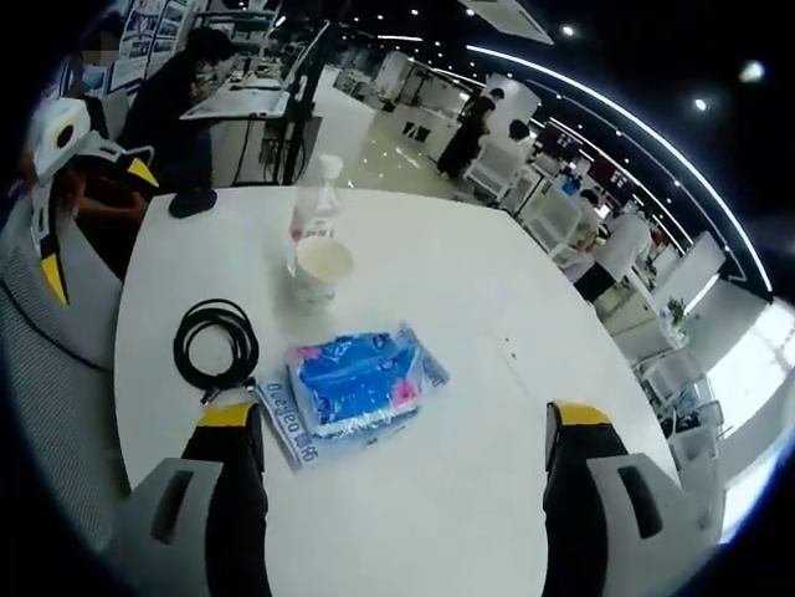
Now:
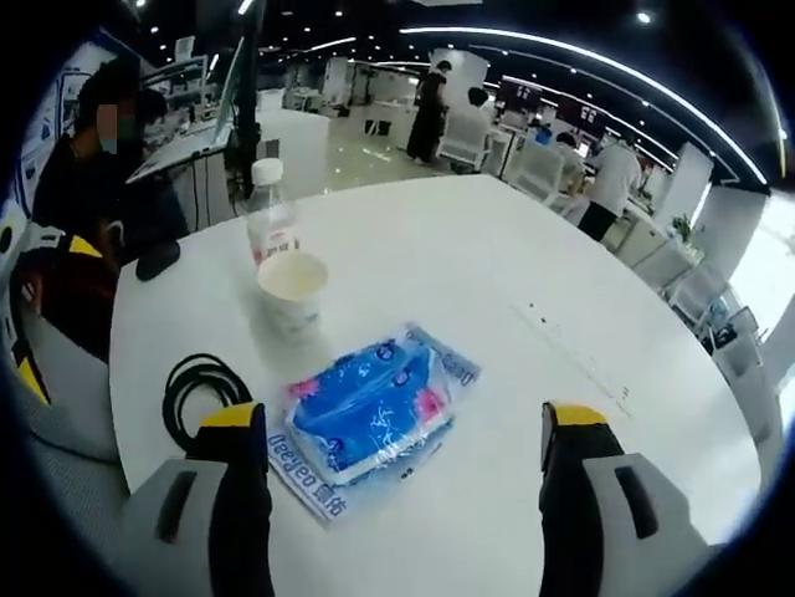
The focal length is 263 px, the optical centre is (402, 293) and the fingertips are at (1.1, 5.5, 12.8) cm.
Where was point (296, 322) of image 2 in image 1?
[314, 296]
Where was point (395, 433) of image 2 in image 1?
[371, 406]
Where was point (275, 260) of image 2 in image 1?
[311, 242]
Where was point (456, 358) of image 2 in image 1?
[433, 363]
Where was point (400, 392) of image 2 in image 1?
[384, 376]
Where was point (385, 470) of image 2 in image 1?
[355, 434]
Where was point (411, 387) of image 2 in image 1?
[393, 374]
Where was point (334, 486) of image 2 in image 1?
[314, 436]
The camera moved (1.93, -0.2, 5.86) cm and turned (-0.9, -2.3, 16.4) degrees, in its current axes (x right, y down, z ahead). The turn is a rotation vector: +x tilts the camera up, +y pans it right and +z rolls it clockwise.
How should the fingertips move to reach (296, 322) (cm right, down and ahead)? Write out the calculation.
Same point in image 1: (314, 296)
Lens distortion: too large to triangulate
Depth by eye: about 24.9 cm
Right of the camera: about -10.7 cm
Down from the camera: about 2.9 cm
From the fingertips = (right, down, depth) - fingertips = (-10.7, 2.9, 24.9) - (1.1, 5.5, 12.8) = (-11.8, -2.6, 12.1) cm
Between the fingers? no
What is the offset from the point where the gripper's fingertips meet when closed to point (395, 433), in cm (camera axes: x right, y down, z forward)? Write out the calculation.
Same point in image 1: (371, 406)
Lens distortion: too large to triangulate
Depth by eye: about 19.9 cm
Right of the camera: about -0.6 cm
Down from the camera: about 11.7 cm
From the fingertips = (right, down, depth) - fingertips = (-0.6, 11.7, 19.9) - (1.1, 5.5, 12.8) = (-1.7, 6.2, 7.1) cm
Between the fingers? no
